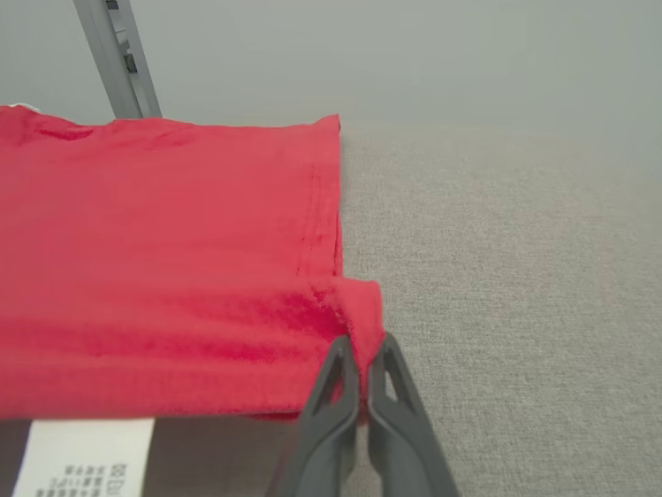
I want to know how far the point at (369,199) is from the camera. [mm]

274 millimetres.

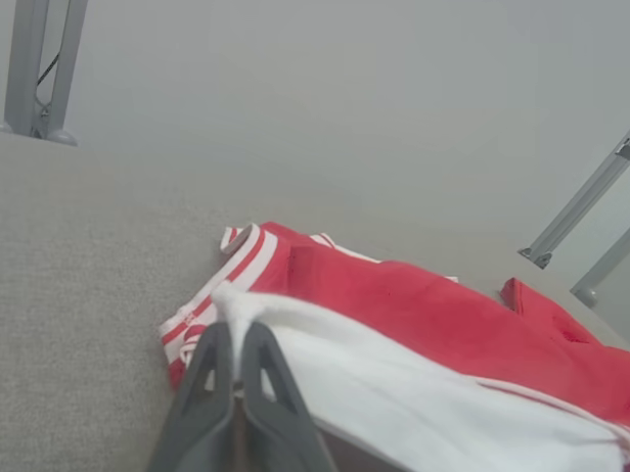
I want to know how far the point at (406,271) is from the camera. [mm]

282 millimetres.

